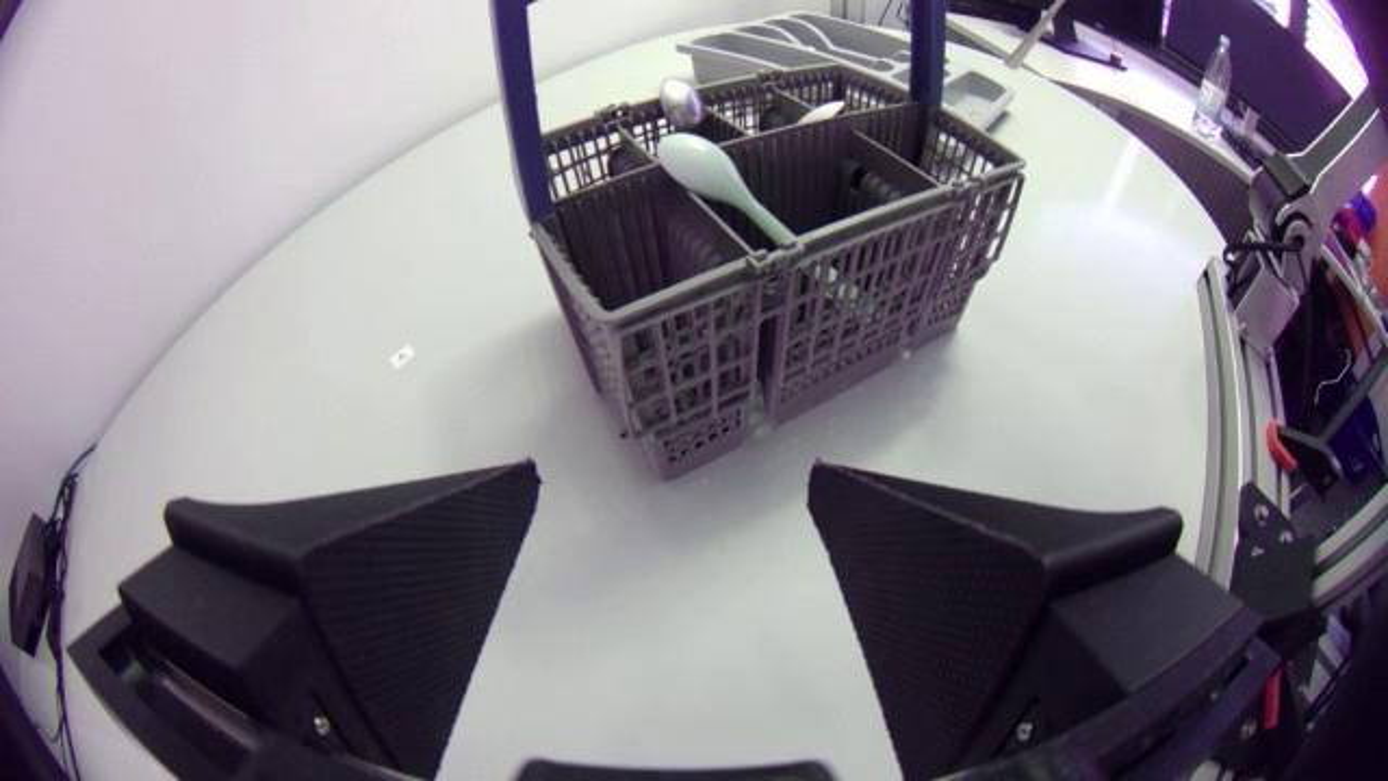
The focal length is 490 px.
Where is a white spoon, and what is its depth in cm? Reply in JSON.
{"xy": [701, 165], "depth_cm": 19.2}
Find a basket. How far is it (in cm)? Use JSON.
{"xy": [729, 324], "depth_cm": 17.1}
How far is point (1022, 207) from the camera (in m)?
0.346
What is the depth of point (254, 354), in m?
0.335
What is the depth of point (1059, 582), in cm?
3.7
